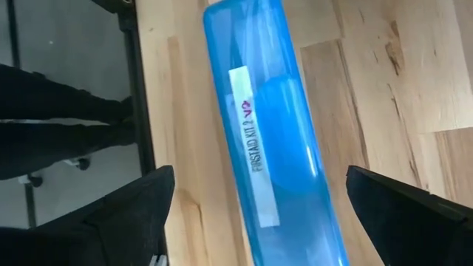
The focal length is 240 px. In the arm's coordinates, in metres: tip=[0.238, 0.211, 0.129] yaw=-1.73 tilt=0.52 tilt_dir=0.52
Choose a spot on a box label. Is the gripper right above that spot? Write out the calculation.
Box label: pixel (255, 156)
Going straight down, the gripper lands at: (264, 174)
Error right in the image ~ -0.004 m
Error up in the image ~ 0.007 m
Image right, in the arm's axes = (cos(yaw), sin(yaw)) = (cos(-1.73), sin(-1.73)) = (-0.159, -0.987)
Image up, in the arm's axes = (-sin(yaw), cos(yaw)) = (0.987, -0.159)
Move = error right * image right + error up * image up = -0.004 * (-0.159, -0.987) + 0.007 * (0.987, -0.159) = (0.008, 0.003) m
New position = tip + move = (0.238, 0.211) + (0.008, 0.003) = (0.246, 0.214) m
Distance to move = sqrt(0.008**2 + 0.003**2) = 0.009 m
Lined up (within 0.02 m)? 0.009 < 0.02, so yes
